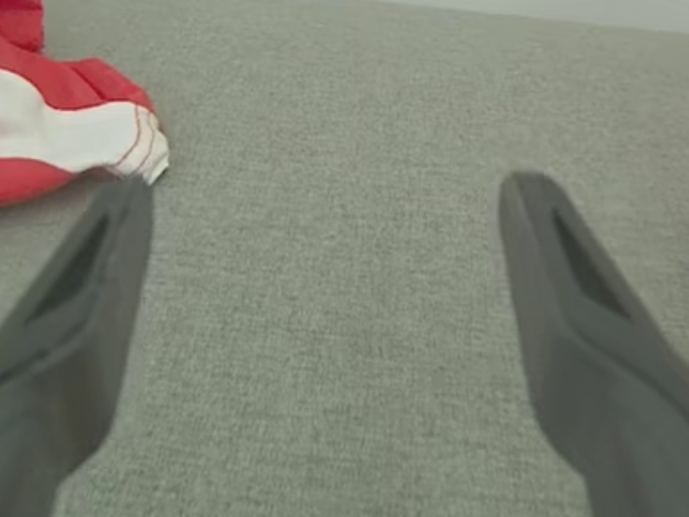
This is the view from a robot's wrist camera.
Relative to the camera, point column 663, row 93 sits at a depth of 369 millimetres.
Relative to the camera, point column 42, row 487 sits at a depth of 81 millimetres.
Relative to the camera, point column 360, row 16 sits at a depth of 416 millimetres.
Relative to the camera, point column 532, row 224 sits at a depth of 100 millimetres.
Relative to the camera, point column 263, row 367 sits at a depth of 234 millimetres.
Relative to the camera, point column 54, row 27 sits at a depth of 386 millimetres.
